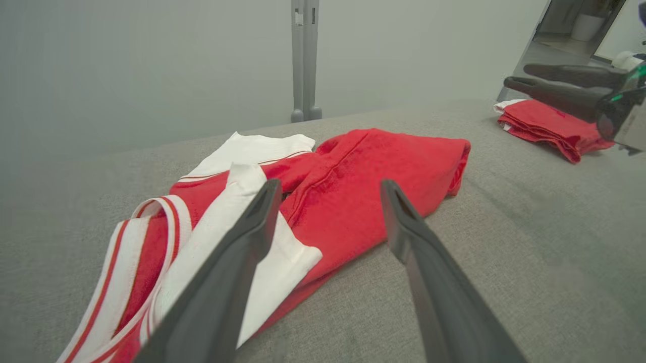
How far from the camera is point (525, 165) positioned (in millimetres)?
356

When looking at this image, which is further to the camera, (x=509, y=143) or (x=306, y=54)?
(x=306, y=54)

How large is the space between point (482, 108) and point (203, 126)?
0.685 m

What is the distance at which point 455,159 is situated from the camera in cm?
28.2

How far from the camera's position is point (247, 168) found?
191 mm

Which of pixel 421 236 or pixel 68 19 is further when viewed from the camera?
pixel 68 19

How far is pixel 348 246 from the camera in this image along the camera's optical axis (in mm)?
200

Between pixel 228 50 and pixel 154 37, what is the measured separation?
0.497 ft

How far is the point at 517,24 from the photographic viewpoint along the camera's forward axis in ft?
2.915

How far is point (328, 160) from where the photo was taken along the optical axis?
251 millimetres

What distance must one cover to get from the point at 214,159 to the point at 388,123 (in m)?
0.291

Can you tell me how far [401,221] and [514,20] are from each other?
3.908 ft

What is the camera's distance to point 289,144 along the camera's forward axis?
0.341 metres

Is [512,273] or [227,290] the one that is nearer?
[227,290]

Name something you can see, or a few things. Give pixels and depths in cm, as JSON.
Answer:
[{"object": "garment", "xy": [353, 187], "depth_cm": 24.5}]

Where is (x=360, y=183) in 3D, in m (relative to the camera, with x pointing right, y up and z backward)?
(0.037, -0.010, -0.247)

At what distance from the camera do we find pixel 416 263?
0.231 ft

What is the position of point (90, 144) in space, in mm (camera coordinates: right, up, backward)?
(-565, 69, -564)
